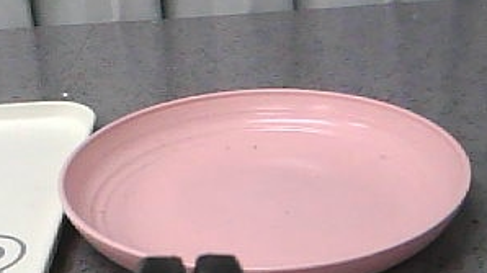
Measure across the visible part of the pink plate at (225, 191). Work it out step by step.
Real span: about 18.5 cm
Edges: (62, 191), (466, 191)
Span in the image = 466 - 62 = 404 px
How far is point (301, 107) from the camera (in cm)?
48.0
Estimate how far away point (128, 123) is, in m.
0.461
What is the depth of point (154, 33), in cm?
74.3
